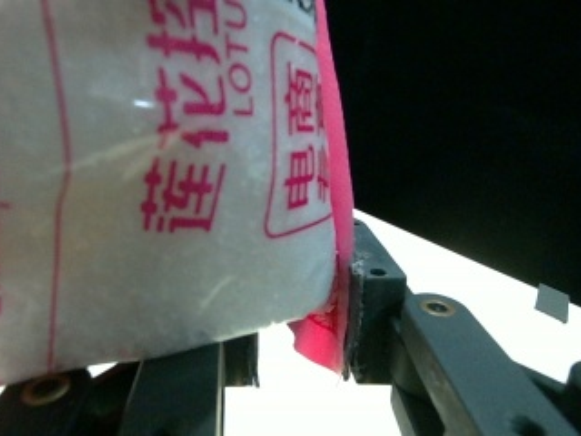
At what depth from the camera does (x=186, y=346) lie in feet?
0.204

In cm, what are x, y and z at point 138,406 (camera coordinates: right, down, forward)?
(-2.0, 2.5, 5.1)

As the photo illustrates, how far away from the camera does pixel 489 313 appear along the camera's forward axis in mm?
269

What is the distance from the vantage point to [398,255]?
0.305 meters

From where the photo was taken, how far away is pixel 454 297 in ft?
0.898

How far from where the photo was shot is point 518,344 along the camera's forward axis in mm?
249

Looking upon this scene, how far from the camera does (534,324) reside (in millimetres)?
271

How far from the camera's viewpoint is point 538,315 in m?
0.281

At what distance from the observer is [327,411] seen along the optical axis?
175 mm

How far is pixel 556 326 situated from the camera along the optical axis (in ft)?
0.899
